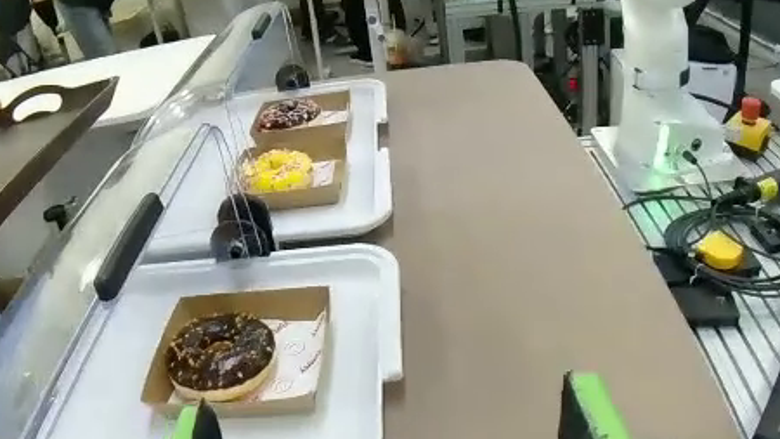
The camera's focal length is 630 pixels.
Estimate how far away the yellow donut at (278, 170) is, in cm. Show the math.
True size ≈ 8.2 cm
Edges: (245, 170), (311, 170)
Size in pixels = 311 − 245 = 66 px
Depth = focal length × true size / size in pixels = 630 × 8.2 / 66 = 78.3 cm
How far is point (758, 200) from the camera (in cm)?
80.1
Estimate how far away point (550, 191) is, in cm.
69.0
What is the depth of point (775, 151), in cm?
93.0
